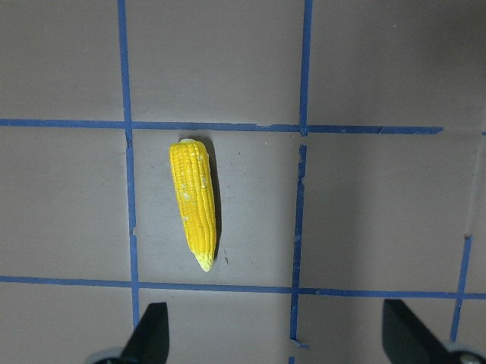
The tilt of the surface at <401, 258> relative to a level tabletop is 0 degrees.
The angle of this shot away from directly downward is 12 degrees.
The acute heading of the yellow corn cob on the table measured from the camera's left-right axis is 83 degrees.
